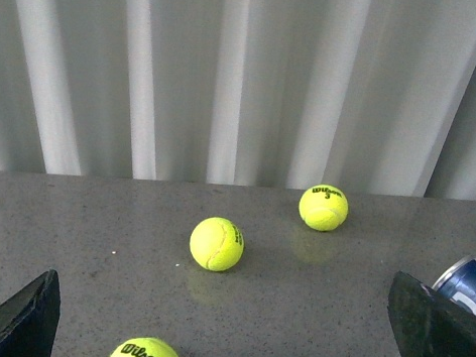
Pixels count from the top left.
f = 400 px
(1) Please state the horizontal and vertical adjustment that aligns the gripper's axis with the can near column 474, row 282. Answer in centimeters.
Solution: 21.8 cm to the right, 14.0 cm down.
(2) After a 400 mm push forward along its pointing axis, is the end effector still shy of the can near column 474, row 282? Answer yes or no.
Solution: No.
